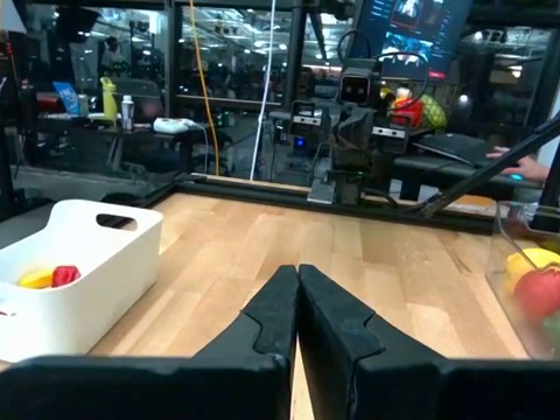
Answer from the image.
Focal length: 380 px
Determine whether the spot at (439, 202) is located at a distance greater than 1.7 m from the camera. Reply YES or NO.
NO
